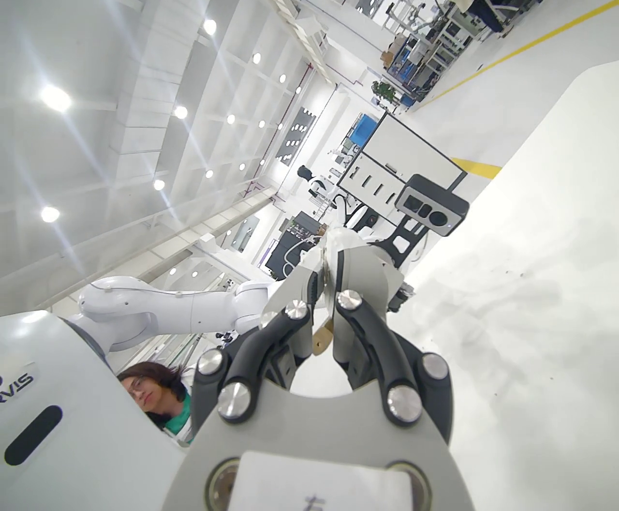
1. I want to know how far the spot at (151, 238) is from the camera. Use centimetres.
444.6 cm
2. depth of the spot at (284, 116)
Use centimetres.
607.9 cm
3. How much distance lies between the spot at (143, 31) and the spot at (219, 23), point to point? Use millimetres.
1274 mm
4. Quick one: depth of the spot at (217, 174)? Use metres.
5.340 m
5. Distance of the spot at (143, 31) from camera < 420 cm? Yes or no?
Yes
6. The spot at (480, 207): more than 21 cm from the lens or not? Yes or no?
Yes
